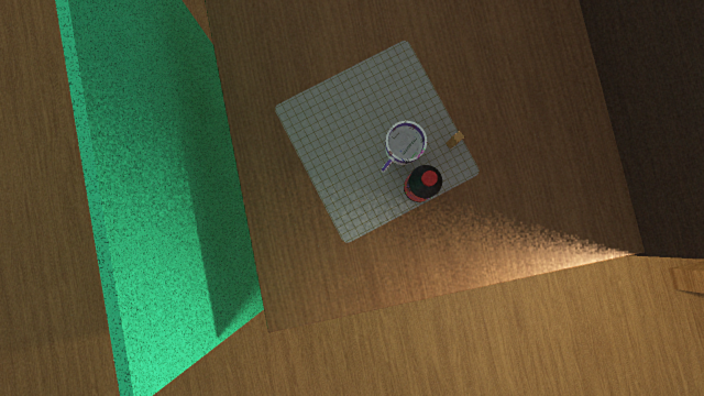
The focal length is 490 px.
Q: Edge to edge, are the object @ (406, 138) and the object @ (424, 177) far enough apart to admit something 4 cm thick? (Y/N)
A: N
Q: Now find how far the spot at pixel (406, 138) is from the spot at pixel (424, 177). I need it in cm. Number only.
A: 20
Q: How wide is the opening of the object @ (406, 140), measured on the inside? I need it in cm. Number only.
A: 8
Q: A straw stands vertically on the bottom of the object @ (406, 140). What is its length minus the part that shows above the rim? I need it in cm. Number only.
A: 7
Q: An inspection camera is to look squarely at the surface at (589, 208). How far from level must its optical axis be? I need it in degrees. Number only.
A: 90
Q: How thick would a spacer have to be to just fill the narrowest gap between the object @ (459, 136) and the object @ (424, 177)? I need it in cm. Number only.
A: 8
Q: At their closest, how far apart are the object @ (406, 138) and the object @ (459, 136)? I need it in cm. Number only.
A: 6
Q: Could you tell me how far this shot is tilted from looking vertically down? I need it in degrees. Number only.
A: 5
